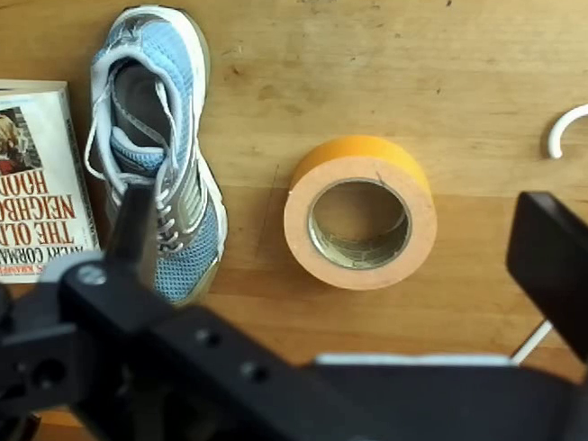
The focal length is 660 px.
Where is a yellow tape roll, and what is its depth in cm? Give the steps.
Position in the image: (366, 264)
Endpoints: (360, 136), (360, 289)
Size in pixels = 289 - 136 = 153 px
True size ≈ 12.4 cm
Distance from the camera = focal length · true size / size in pixels = 660 · 12.4 / 153 = 53.5 cm
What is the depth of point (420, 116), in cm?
52.8
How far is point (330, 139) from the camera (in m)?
0.549
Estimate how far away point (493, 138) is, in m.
0.523
